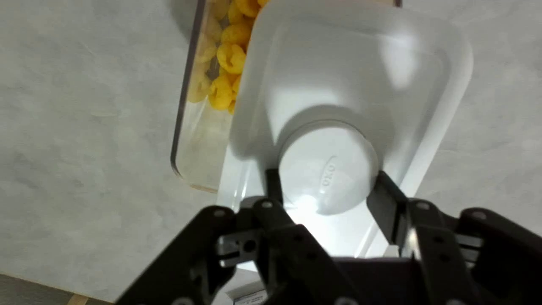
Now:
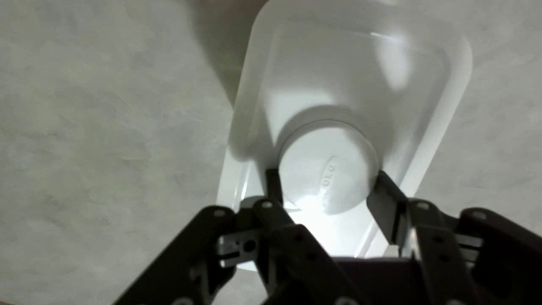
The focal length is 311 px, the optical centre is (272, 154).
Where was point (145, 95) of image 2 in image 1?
[113, 46]
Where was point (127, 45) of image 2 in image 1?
out of view
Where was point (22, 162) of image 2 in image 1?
out of view
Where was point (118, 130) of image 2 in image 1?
[86, 84]
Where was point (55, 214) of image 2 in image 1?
[26, 174]
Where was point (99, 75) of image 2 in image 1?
[63, 22]
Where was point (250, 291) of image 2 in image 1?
hidden
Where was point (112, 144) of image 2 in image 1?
[81, 99]
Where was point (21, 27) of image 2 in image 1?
out of view
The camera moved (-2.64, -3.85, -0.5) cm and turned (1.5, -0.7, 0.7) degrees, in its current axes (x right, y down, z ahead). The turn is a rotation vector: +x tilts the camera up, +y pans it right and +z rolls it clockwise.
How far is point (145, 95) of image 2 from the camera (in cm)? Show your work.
Same point in image 1: (113, 46)
Lens distortion: small
Without the rotation = (113, 46) rotated by (-1.5, 0.7, -0.7) degrees = (118, 58)
Parallax in y = 58 − 95 = -37 px
Pixels from centre = 58 − 154 = -96 px
Depth = (focal length × move down − pixels from centre × move ahead) / parallax = (311 × (-3.85) − (-96) × (-0.5)) / (-37) = (-1197.35 − 48) / (-37) = -1245.35 / (-37) = 33.7 cm
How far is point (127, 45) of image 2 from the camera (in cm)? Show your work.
Same point in image 1: out of view, so can't triangulate
Depth ≈ 30.3 cm
